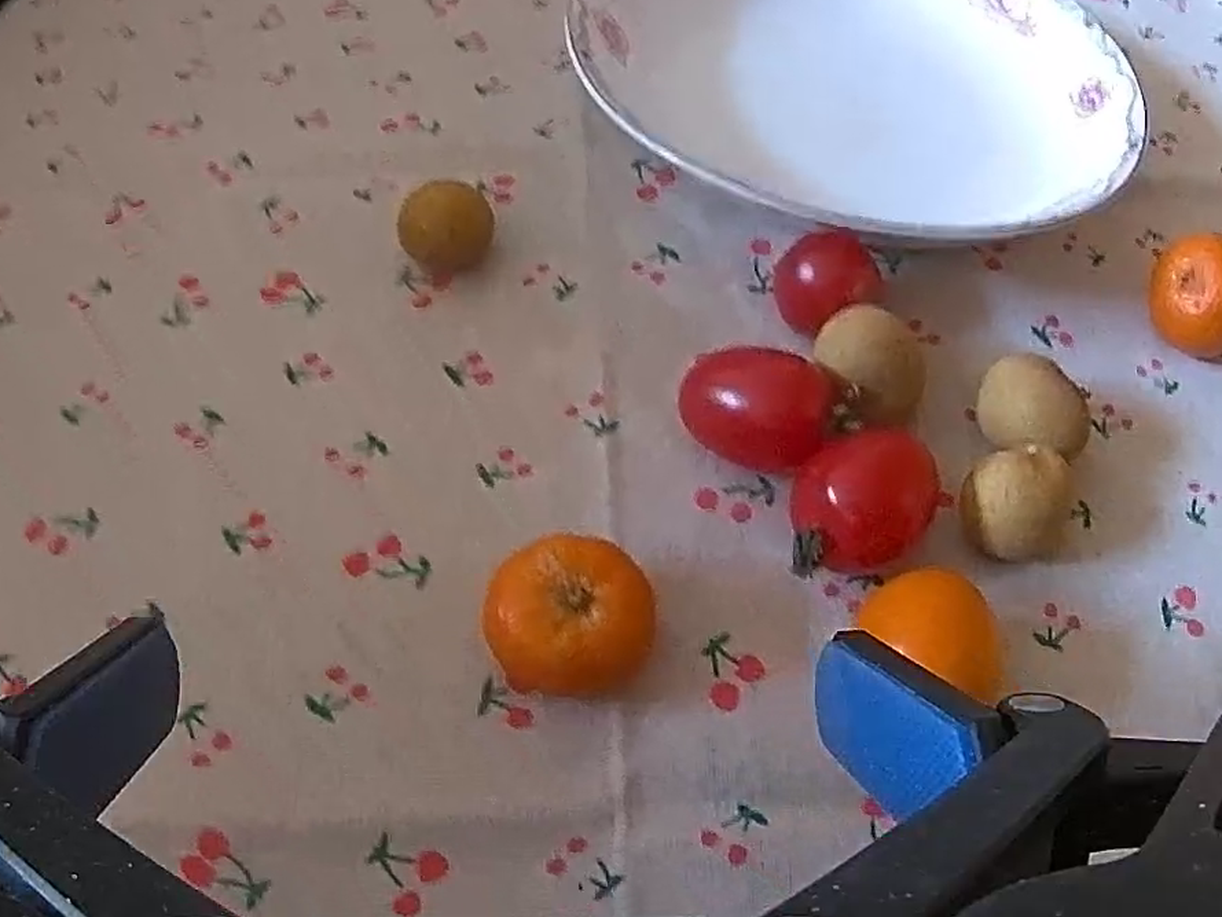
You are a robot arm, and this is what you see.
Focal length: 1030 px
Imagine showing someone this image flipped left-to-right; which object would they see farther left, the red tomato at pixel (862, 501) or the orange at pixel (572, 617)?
The red tomato
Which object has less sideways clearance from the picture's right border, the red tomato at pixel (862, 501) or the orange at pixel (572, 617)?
The red tomato
